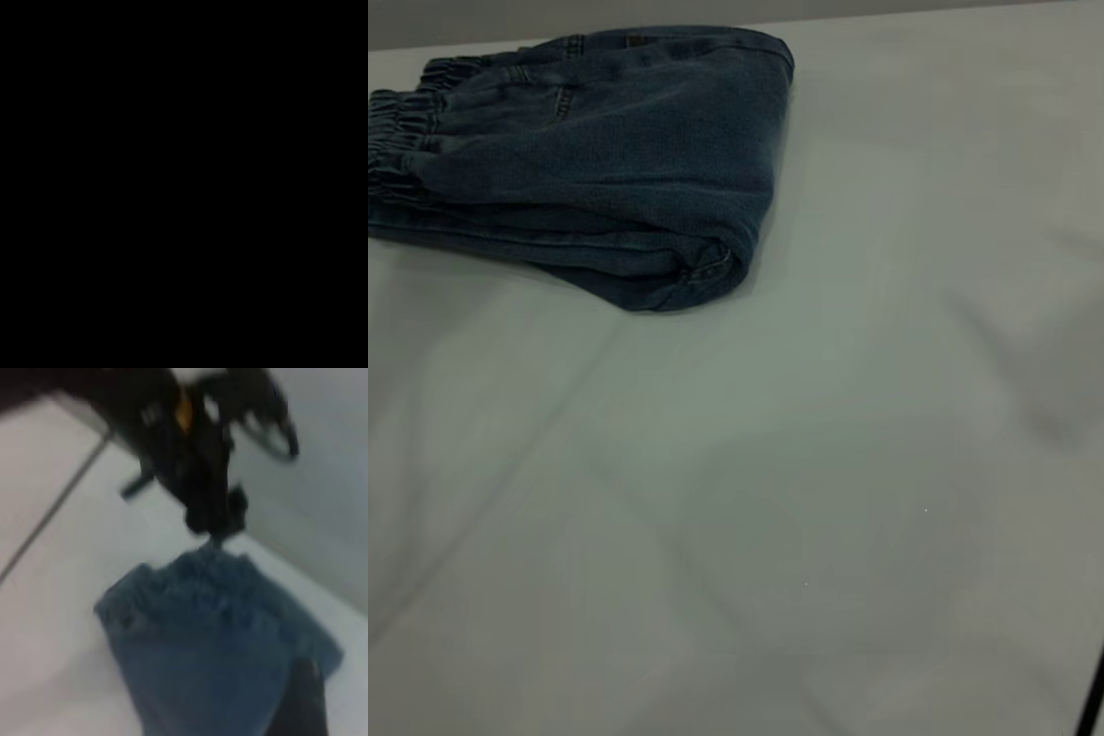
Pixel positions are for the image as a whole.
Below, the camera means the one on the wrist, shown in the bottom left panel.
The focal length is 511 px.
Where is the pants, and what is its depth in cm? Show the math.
Pixel: (199, 659)
Endpoints: (136, 709), (272, 581)
Span in the image = √((272 - 136)² + (709 - 581)²) = 187 px
True span ≈ 22.7 cm
Distance = focal length · true span / span in the image = 511 · 22.7 / 187 = 62.0 cm
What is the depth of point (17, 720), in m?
0.562
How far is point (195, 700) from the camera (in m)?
0.558
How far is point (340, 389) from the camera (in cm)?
57.5
